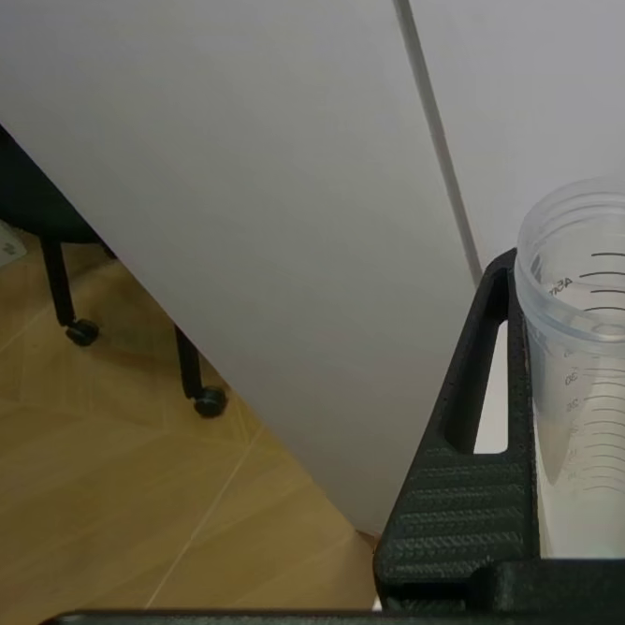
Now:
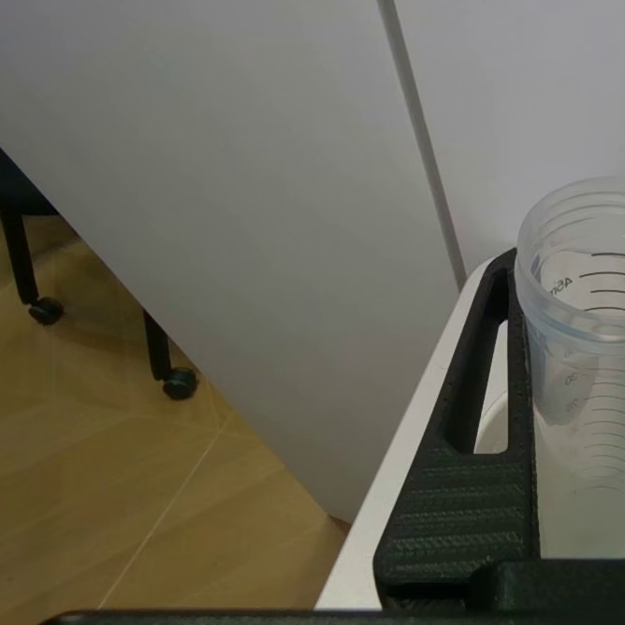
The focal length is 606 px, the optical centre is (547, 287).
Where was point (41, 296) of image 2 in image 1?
[78, 318]
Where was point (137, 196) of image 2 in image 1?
[183, 234]
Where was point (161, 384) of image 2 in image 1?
[192, 402]
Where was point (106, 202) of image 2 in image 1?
[153, 240]
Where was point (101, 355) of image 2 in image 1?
[135, 373]
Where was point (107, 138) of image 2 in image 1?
[158, 184]
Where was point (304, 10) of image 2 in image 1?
[345, 81]
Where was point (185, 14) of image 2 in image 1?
[237, 83]
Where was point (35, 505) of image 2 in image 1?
[76, 520]
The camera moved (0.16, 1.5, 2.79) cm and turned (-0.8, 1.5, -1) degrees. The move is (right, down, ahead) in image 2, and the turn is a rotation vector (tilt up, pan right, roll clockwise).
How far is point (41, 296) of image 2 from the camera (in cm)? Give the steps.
In image 1: (78, 318)
Lens distortion: too large to triangulate
Depth by eye ≈ 150.3 cm
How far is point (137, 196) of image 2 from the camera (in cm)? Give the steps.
In image 1: (183, 234)
Lens distortion: small
Corrected for the turn = (183, 234) rotated by (0.8, -1.5, 1) degrees = (162, 218)
Disparity in x = 162 − 137 = 25 px
Pixels from centre = 162 − 547 = -385 px
Depth = (focal length × move right − pixels from centre × move ahead) ÷ disparity = (606 × 0.16 − (-385) × 2.79) ÷ 25 = (96.96 − (-1074.15)) ÷ 25 = 1171.11 ÷ 25 = 46.8 cm
